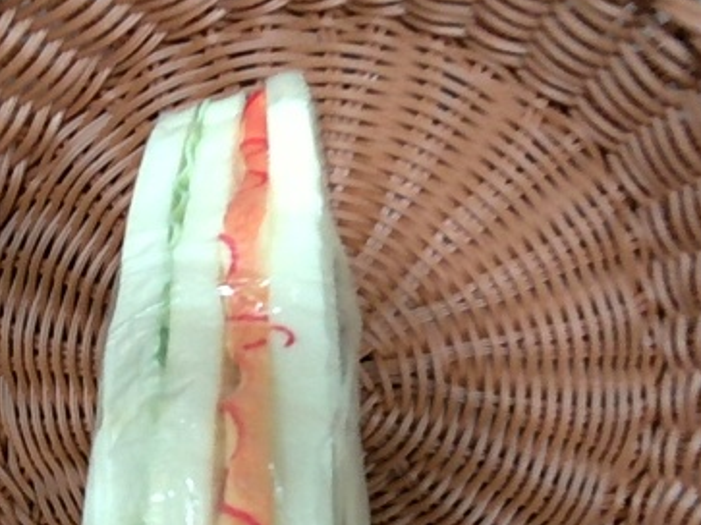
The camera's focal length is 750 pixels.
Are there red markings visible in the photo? Yes, there are.
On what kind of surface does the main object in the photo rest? It rests on a brown woven wicker surface.
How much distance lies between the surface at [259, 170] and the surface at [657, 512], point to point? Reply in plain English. My estimate is 15.9 cm.
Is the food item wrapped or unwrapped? Wrapped in clear plastic
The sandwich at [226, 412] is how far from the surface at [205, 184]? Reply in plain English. 6.5 cm or so.
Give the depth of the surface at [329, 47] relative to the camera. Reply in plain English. Approximately 22.9 cm.
